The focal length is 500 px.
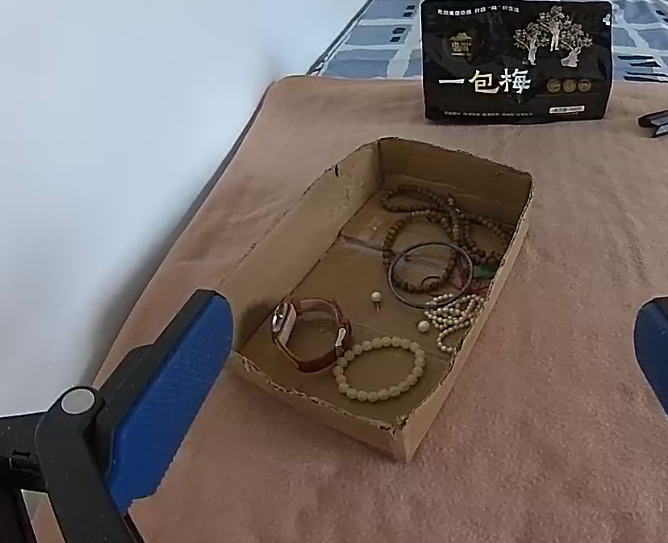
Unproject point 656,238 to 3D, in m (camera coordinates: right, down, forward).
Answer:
(0.290, -0.018, 0.386)

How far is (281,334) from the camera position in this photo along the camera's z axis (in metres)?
0.365

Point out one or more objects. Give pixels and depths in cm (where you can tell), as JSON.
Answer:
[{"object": "cream bead bracelet", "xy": [381, 369]}, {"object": "shallow open cardboard box", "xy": [427, 411], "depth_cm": 29.3}, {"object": "brown leather-strap wristwatch", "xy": [311, 335], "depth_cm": 38.7}, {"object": "thin dark bangle", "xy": [432, 270]}]

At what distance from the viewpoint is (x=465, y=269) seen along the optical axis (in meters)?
0.404

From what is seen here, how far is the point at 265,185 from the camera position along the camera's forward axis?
0.543 meters

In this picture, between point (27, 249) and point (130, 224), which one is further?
point (130, 224)

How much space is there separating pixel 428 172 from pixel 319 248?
12.5cm

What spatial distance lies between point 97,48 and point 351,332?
32.7 cm

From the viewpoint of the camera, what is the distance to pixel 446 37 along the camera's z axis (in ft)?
1.670

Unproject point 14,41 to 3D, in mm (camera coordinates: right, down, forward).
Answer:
(-255, -151, 295)

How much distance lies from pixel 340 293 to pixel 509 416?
0.558 feet

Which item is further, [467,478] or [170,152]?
[170,152]

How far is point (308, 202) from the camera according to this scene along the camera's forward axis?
0.422 metres

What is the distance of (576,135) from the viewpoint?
51.6cm

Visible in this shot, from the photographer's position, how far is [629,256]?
38.0 centimetres

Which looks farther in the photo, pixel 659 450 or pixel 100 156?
pixel 100 156

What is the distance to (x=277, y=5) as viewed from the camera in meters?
0.670

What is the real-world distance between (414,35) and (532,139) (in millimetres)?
434
